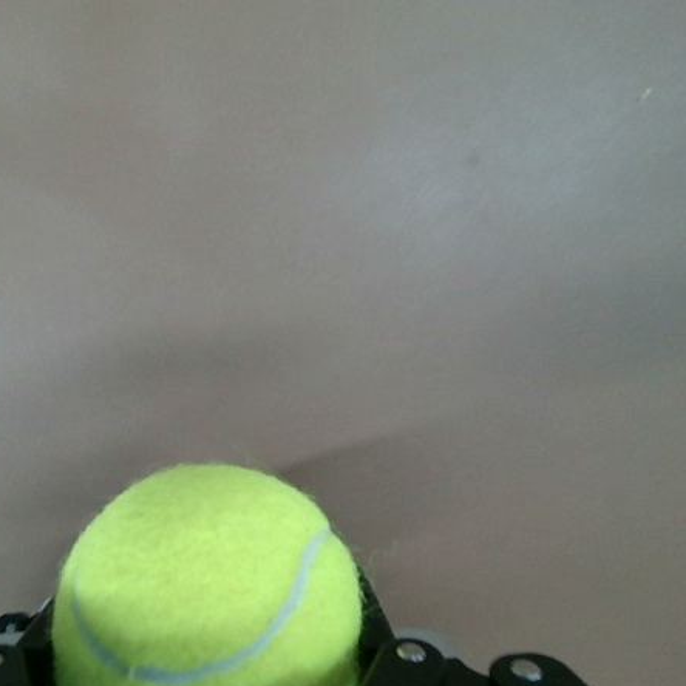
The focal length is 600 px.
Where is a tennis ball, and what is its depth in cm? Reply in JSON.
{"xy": [207, 626], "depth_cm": 10.4}
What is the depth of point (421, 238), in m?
0.405
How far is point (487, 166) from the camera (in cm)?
39.5
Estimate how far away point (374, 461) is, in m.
0.430
